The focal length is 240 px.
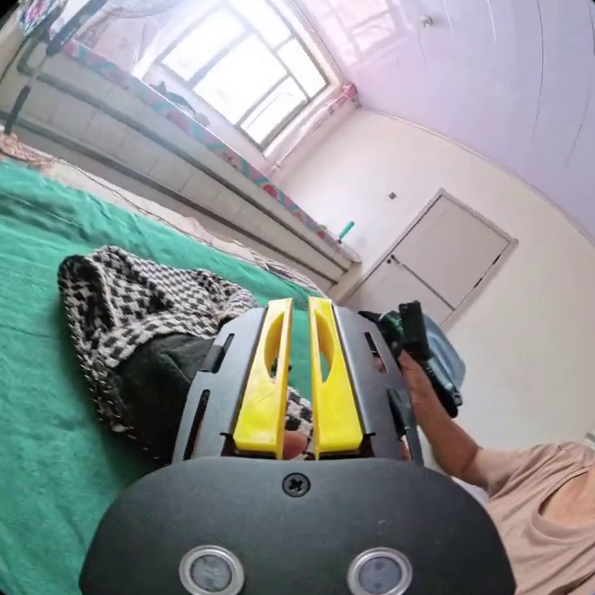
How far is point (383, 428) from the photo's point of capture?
0.06 m

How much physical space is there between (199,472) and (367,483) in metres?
0.04

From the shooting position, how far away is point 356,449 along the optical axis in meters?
0.06

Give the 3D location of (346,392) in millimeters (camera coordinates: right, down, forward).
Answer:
(16, 32, 74)

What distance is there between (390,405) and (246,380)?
0.05 meters

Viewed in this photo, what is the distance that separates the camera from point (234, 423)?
6.5cm

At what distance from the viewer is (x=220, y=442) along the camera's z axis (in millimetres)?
59

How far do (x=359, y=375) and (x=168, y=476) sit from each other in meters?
0.07

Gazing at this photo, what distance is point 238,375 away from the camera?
79 mm

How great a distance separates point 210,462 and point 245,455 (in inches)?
0.57

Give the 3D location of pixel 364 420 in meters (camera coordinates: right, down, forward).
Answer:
(0.020, 0.038, 0.065)

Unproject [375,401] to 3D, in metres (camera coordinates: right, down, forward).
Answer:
(0.025, 0.034, 0.070)

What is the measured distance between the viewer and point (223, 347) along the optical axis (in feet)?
0.30

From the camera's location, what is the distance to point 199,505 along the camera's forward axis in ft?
0.13

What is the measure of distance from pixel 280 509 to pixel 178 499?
2.4cm

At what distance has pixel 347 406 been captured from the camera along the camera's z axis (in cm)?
7.0

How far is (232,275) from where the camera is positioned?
29.01 inches
